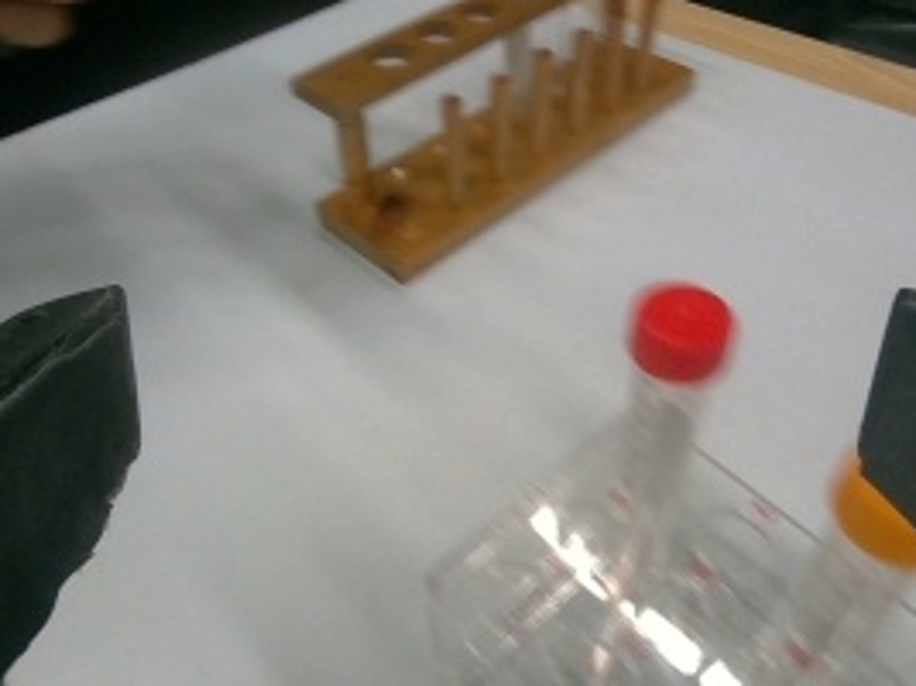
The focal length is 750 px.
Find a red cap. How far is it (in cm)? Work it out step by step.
Position in the image: (680, 317)
Opposite edges: (632, 332), (729, 332)
Apparent span = 729 - 632 = 97 px
True span ≈ 1.9 cm
Distance = focal length · true span / apparent span = 750 · 1.9 / 97 = 14.7 cm
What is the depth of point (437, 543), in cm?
25.5
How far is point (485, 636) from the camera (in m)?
0.164
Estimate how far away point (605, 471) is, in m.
0.189
